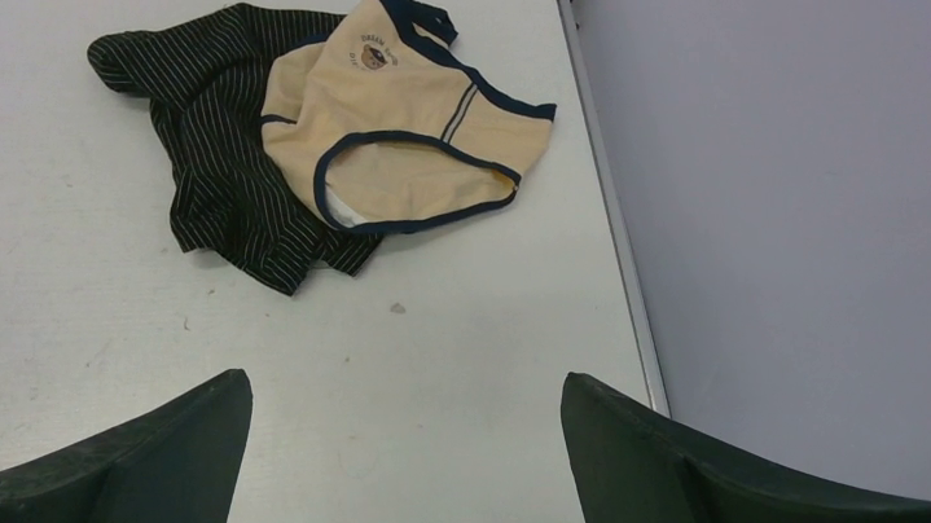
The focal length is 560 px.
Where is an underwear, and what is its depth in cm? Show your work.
Pixel: (402, 145)
Edges: (301, 46), (493, 209)
Span in pixels = sqrt((493 - 301)^2 + (209 - 46)^2) = 252 px
Actual span ≈ 19.6 cm
Distance from the camera = focal length * actual span / span in pixels = 560 * 19.6 / 252 = 43.6 cm
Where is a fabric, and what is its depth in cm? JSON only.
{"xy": [196, 65], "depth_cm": 40.4}
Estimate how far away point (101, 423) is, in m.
0.356
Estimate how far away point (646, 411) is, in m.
0.109
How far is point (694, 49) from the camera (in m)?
0.408
